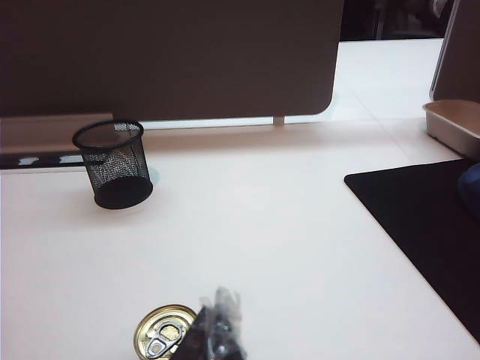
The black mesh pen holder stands 10 cm high.
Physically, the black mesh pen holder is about 13 cm in length.
